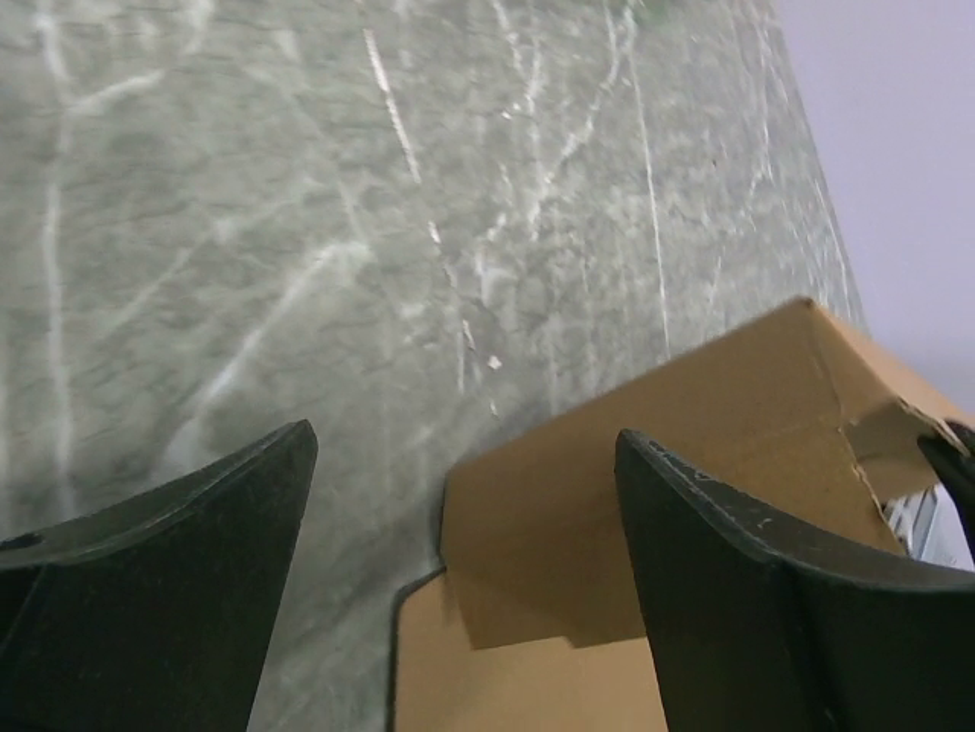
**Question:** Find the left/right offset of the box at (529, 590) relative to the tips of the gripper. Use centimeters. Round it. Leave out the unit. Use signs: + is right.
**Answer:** 2

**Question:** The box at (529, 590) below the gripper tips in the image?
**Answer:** yes

